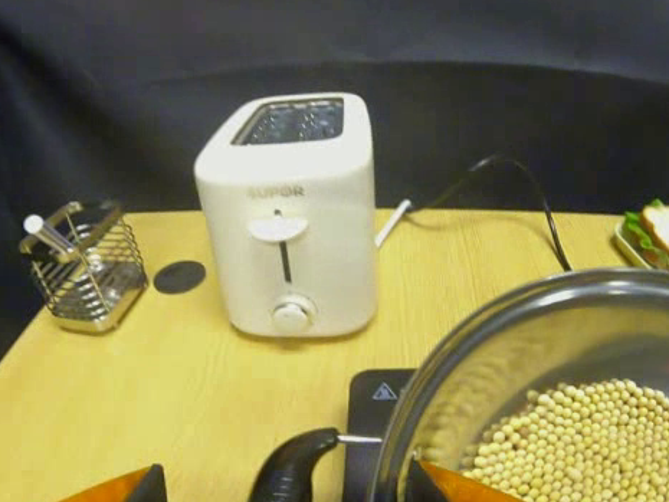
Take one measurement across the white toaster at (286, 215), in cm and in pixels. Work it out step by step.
Physical size ≈ 10.7 cm
Opposite edges: (206, 219), (373, 212)
Apparent size = √((373 - 206)² + (219 - 212)²) = 167 px
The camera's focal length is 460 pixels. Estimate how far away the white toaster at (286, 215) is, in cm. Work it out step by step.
Distance = focal length · physical size / apparent size = 460 · 10.7 / 167 = 29.5 cm
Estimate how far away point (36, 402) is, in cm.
31.0
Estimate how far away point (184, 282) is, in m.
0.430
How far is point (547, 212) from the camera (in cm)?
44.9
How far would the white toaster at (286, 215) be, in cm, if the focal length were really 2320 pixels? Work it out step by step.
Distance = focal length · physical size / apparent size = 2320 · 10.7 / 167 = 148.6 cm
